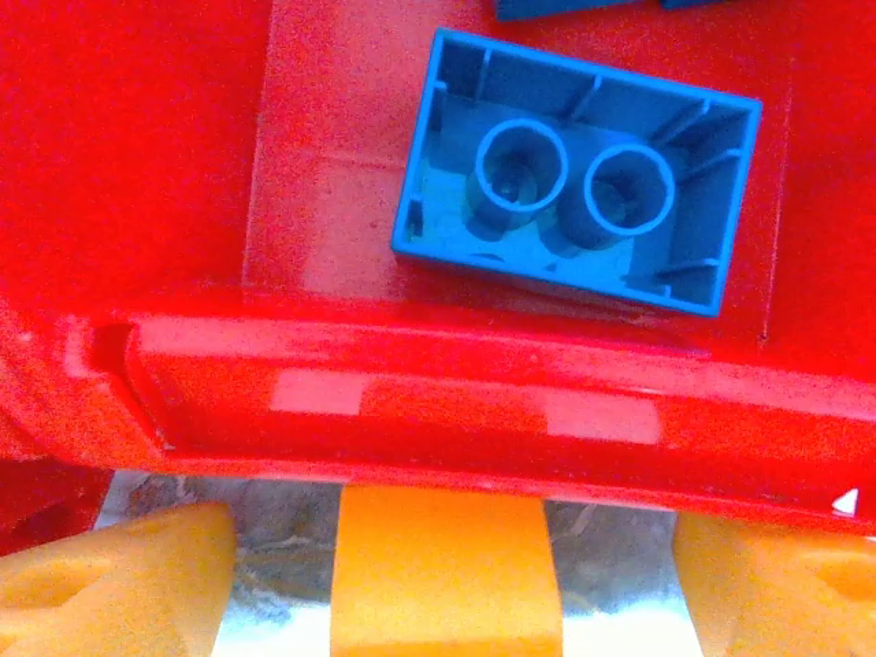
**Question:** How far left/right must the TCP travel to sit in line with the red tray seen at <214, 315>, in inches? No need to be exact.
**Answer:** Estimate: 1 inch to the left.

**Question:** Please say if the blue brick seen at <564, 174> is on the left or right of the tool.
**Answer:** Right, as far as I can tell.

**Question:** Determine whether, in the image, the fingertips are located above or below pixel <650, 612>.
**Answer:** In the image, the fingertips are above pixel <650, 612>.

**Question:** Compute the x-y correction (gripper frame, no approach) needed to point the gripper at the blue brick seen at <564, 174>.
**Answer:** You'd move 0.016 m right and 0.058 m up.

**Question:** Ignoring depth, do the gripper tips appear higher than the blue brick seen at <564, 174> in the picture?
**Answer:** No.

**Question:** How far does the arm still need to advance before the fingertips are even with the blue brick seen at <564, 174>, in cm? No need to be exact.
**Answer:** 1 centimeter along the approach axis.

